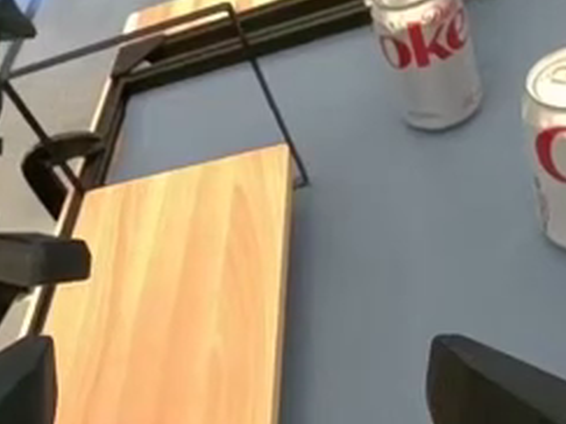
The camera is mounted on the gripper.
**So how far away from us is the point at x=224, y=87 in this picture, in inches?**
31.4

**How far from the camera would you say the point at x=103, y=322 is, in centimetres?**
55.2

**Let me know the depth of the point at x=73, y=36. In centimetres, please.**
292.7

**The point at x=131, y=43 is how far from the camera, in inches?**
35.6

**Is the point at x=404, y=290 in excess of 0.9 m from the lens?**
No

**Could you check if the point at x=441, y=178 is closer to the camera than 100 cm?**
Yes

